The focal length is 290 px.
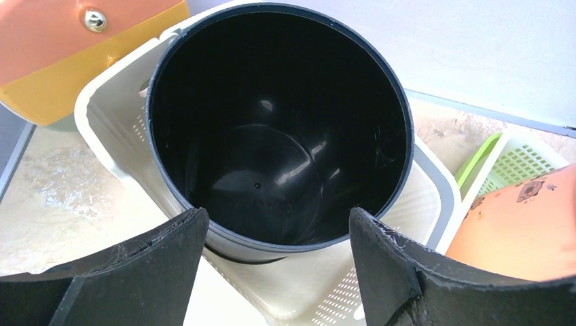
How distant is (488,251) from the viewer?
387 millimetres

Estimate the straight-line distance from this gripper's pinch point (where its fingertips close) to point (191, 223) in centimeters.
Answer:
4.3

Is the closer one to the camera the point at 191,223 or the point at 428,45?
the point at 191,223

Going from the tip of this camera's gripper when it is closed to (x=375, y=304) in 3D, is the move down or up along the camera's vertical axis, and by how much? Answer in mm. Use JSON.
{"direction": "down", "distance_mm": 25}

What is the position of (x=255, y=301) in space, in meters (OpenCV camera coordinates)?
(-0.052, 0.196, 0.420)

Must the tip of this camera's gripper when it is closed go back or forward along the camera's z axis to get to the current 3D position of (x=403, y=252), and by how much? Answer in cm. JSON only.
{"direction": "back", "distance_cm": 6.1}

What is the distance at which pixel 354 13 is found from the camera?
0.481 meters

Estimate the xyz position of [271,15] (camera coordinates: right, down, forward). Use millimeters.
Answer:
(-20, -142, 275)

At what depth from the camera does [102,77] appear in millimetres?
282

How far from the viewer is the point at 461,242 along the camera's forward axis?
0.435m

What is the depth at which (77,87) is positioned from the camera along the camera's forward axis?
1.083 feet

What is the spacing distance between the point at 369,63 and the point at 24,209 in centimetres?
48.7

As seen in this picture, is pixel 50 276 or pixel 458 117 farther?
pixel 458 117

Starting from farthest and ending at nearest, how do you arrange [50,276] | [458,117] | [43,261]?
[458,117]
[43,261]
[50,276]

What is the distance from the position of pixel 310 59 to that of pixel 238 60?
0.263 feet

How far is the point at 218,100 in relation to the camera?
0.383 metres

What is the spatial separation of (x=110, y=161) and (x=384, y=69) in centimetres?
26.7

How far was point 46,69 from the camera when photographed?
11.46 inches

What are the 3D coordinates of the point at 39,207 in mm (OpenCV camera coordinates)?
(-352, 58, 403)

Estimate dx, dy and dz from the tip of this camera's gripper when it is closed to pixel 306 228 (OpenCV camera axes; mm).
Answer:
(29, 72, 302)

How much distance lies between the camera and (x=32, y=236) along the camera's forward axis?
1.283 ft

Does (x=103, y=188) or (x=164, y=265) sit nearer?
(x=164, y=265)

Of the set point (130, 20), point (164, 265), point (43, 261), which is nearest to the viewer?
point (164, 265)

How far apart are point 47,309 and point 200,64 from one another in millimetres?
271

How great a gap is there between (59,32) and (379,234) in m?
0.341

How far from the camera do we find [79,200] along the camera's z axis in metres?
0.417

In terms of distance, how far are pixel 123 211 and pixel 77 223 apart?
5.9cm
